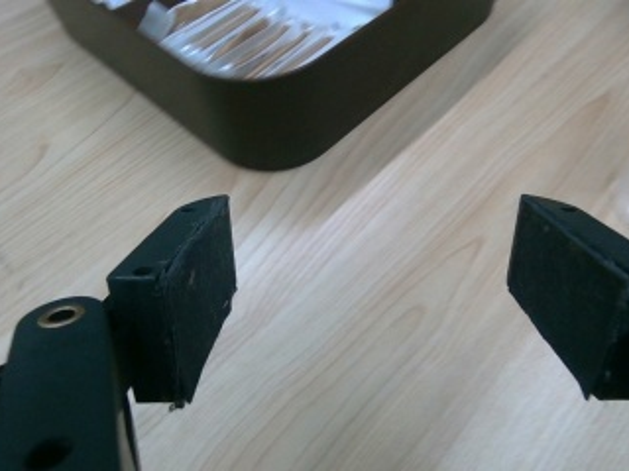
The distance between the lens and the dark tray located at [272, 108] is 20.2 centimeters.
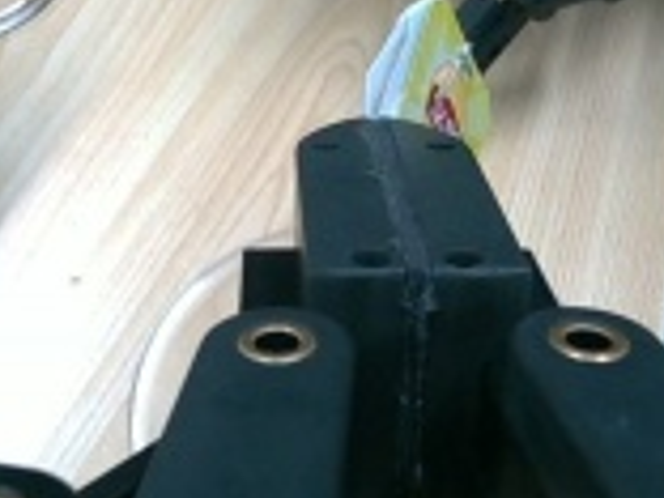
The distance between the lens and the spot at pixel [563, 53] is 32.9 centimeters.
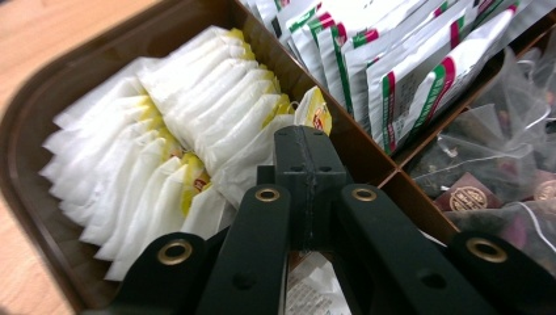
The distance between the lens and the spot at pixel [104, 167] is 12.7 centimeters.
